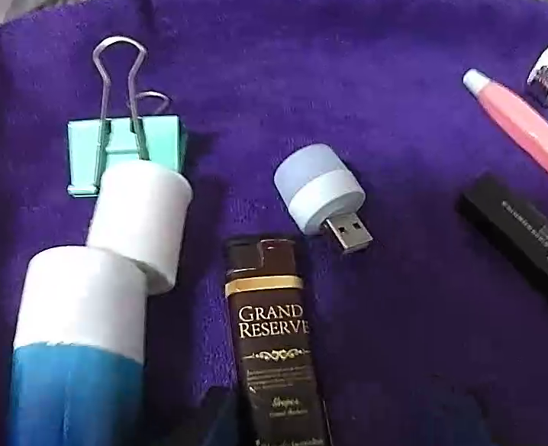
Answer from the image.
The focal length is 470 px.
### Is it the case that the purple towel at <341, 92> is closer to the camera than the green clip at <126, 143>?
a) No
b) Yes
a

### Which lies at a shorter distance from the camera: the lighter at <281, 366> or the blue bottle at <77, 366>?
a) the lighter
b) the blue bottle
b

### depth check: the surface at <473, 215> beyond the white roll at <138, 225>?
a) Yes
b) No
a

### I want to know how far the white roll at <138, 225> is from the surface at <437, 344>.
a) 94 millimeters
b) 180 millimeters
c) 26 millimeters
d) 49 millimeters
a

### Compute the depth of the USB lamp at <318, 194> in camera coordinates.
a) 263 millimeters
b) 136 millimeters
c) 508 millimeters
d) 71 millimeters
b

